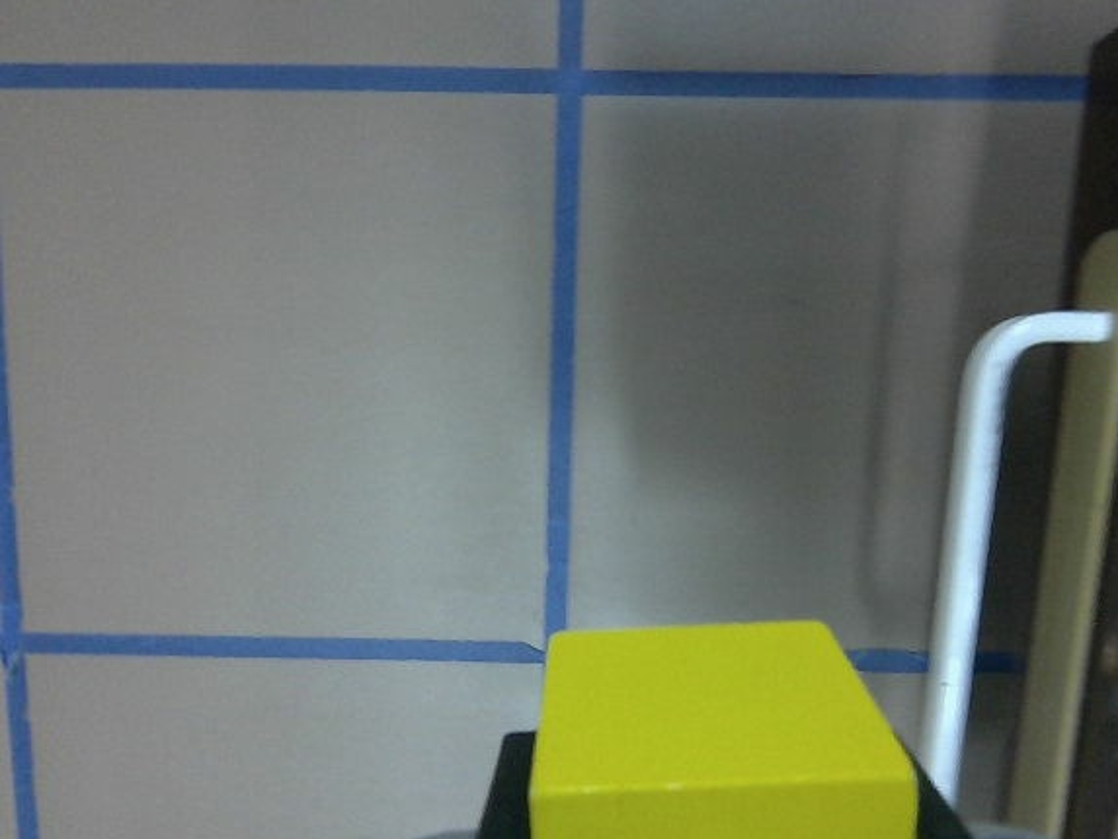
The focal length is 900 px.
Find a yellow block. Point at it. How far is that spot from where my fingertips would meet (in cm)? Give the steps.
Where the fingertips would meet: at (699, 780), depth ≈ 16.0 cm
Yellow block: at (726, 779), depth ≈ 11.8 cm
Ahead = object depth − fingertip depth = 11.8 − 16.0 = -4.2 cm
Right of the fingertips ≈ 0.0 cm
Down from the fingertips ≈ -1.5 cm
Straight-line distance = √(ahead² + right² + down²) = √((-4.2)² + 0.0² + (-1.5)²) = 4.5 cm
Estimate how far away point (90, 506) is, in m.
0.391
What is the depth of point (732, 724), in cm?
13.0
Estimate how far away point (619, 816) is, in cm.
11.7
